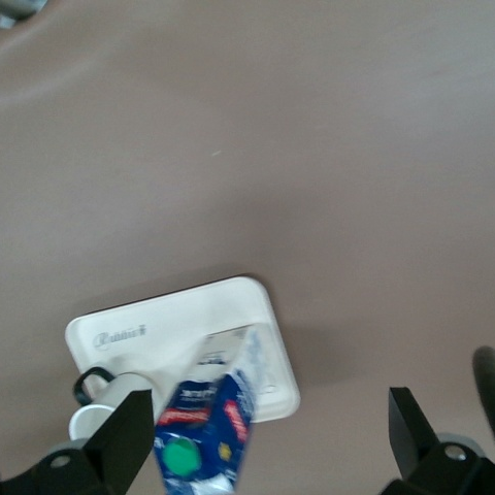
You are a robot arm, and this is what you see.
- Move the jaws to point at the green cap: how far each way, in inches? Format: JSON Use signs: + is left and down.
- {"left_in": 3.6, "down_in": 6.0}
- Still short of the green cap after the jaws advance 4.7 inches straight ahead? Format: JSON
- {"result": true}
